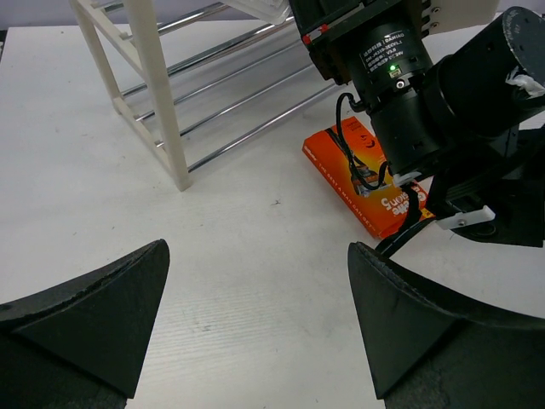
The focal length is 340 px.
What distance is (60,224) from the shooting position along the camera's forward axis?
1.396 ft

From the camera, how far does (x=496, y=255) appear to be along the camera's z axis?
0.460 meters

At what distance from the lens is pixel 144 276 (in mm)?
119

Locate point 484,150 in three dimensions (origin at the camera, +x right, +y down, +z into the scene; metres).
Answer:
(0.136, -0.037, 0.210)

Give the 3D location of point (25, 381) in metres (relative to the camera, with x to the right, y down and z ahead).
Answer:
(-0.047, 0.033, 0.063)

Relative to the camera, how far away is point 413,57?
22.8 cm

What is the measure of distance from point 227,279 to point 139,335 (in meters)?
0.301

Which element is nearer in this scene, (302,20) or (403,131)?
(403,131)

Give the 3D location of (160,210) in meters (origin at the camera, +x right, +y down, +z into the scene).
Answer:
(-0.147, 0.003, 0.447)

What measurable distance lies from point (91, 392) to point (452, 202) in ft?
0.772

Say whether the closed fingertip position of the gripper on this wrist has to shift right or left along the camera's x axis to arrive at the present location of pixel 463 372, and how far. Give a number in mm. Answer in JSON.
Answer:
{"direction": "right", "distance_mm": 42}

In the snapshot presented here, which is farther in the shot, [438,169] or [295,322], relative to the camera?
[295,322]

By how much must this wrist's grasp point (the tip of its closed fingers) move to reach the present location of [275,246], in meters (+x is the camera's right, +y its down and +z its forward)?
(0.011, 0.033, 0.289)

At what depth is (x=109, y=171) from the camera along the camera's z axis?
468mm

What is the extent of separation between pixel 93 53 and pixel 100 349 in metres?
0.428

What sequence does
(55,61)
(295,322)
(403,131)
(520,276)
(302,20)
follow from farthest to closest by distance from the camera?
(55,61) → (520,276) → (295,322) → (302,20) → (403,131)

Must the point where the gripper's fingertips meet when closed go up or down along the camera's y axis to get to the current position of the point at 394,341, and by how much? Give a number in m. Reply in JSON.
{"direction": "down", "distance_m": 0.021}

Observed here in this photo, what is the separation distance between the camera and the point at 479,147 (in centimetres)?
21.0

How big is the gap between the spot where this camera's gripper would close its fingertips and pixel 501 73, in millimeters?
152

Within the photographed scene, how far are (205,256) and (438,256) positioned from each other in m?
0.311

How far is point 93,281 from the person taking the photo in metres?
0.093

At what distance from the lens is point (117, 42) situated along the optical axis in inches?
12.04

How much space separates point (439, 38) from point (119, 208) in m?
0.686

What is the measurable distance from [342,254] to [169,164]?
10.42 inches

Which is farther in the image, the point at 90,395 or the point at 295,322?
the point at 295,322

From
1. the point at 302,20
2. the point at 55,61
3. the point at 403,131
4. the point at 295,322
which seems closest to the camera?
the point at 403,131

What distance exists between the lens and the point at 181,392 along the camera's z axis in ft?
1.154
